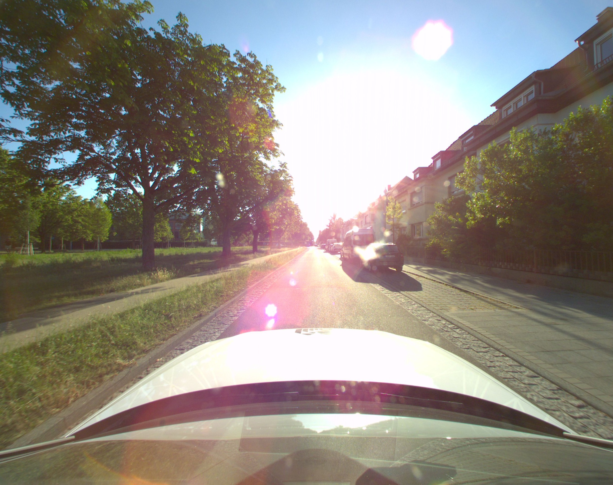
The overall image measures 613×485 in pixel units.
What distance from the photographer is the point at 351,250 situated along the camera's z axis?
55.0 ft

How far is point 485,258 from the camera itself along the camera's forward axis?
33.4ft

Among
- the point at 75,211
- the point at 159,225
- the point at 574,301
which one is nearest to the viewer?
the point at 574,301

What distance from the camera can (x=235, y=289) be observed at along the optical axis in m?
7.24

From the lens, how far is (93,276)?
8.58m

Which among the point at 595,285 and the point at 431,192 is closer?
the point at 595,285

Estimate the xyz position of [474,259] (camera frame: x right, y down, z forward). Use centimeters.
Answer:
(743, 81, 1042)

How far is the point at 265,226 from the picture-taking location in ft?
96.1

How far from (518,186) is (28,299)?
13894 millimetres

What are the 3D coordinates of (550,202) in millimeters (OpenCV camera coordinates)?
(7249, -1150, 6929)

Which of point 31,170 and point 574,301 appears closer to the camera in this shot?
point 574,301

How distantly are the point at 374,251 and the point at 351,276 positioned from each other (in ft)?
6.53

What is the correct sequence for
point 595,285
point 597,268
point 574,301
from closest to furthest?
point 574,301 < point 595,285 < point 597,268

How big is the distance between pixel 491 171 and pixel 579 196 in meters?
2.42

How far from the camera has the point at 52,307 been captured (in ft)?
17.7

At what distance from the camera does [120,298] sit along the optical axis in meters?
6.24

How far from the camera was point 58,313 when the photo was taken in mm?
4803

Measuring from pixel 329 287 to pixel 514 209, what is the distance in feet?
20.7

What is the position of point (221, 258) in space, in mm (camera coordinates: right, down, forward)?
(-7370, 1441, 18825)

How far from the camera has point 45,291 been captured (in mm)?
6249

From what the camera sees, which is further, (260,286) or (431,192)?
(431,192)

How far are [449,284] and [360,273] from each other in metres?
4.15

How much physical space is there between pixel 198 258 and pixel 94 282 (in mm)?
11378
